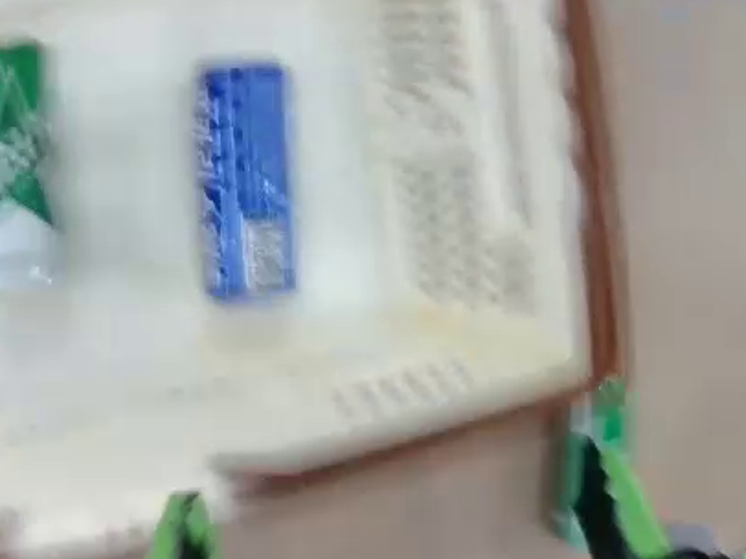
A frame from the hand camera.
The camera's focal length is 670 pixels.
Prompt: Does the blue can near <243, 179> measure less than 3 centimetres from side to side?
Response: nope

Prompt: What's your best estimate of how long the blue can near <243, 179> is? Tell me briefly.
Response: The estimate for the length of the blue can near <243, 179> is 14 centimetres.

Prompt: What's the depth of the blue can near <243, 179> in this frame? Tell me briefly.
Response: Looking through the camera, the blue can near <243, 179> is about 36 centimetres away.

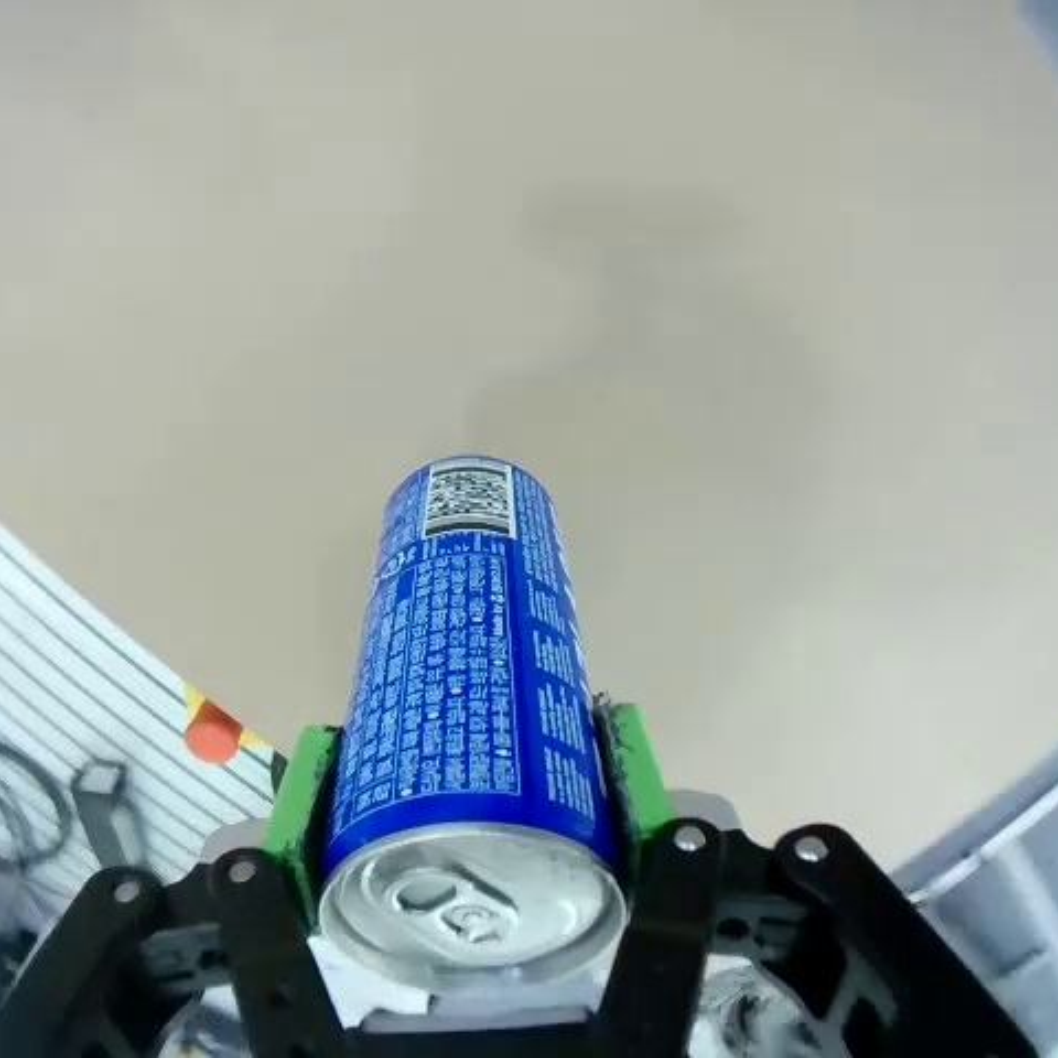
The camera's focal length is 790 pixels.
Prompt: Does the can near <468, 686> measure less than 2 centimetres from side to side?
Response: nope

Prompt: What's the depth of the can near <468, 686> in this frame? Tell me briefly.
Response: Looking through the camera, the can near <468, 686> is about 13 centimetres away.

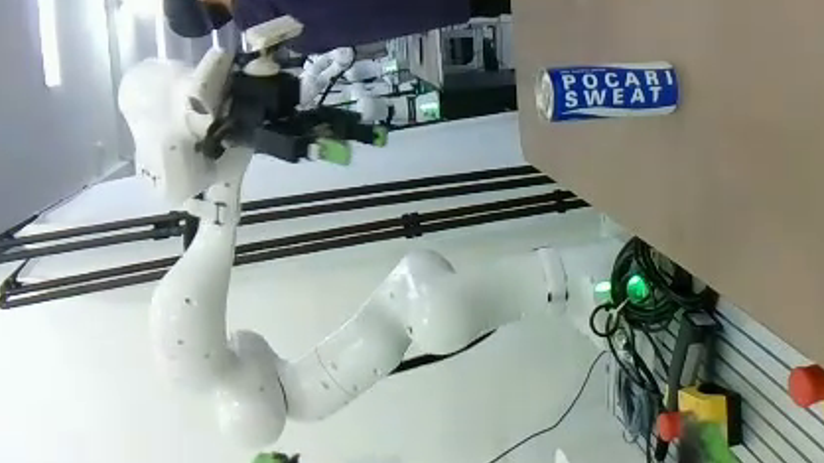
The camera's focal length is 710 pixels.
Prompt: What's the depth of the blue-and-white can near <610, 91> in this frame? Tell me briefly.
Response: Looking through the camera, the blue-and-white can near <610, 91> is about 65 centimetres away.

